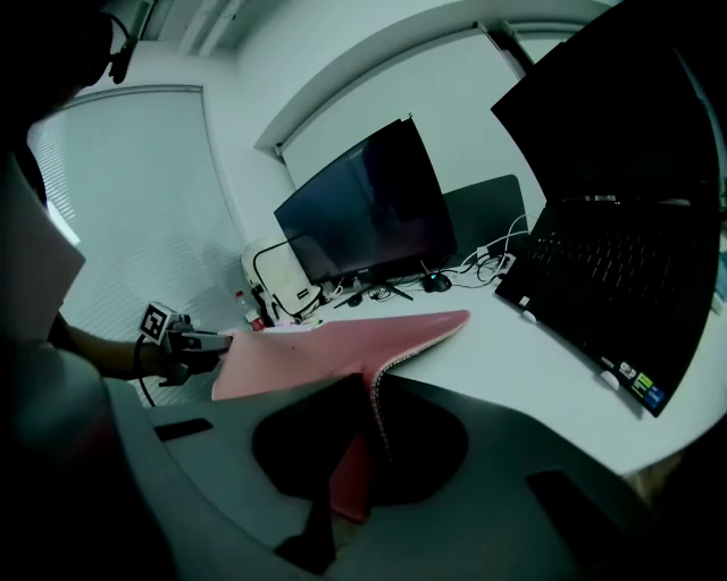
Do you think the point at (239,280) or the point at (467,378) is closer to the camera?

the point at (467,378)

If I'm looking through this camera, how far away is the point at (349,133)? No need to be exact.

0.67m

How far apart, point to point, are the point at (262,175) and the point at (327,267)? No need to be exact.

0.77m

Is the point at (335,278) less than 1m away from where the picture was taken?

yes

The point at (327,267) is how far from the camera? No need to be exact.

0.67m

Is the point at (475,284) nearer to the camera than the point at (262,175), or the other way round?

the point at (475,284)

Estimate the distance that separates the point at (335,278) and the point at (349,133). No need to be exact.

0.73m

